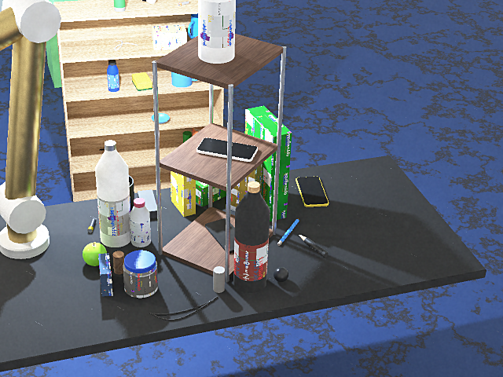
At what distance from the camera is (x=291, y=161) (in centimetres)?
411.1

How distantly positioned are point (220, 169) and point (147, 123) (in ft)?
4.74

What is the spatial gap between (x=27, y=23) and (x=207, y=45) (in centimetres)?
42.8

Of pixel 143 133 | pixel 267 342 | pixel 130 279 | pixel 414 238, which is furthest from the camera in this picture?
pixel 143 133

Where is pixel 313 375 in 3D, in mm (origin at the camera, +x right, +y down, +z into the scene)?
(208, 624, 2988)

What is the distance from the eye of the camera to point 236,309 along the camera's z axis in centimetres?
229.3

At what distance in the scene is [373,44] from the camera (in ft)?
17.10

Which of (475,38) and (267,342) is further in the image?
(475,38)

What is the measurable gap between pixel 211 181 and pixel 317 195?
566 mm

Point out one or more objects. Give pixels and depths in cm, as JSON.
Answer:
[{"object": "cylinder", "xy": [118, 262], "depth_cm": 237.5}]

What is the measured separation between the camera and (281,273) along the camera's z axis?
2367 mm

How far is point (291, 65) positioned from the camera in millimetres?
4944

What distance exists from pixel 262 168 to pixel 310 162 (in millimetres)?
1564

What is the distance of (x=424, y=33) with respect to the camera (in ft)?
17.60

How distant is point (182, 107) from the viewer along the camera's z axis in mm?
3800

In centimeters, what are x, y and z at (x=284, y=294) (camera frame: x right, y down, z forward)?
(8.5, 27.7, 235.1)

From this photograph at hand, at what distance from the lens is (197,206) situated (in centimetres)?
267.3

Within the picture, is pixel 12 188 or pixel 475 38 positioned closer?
pixel 12 188
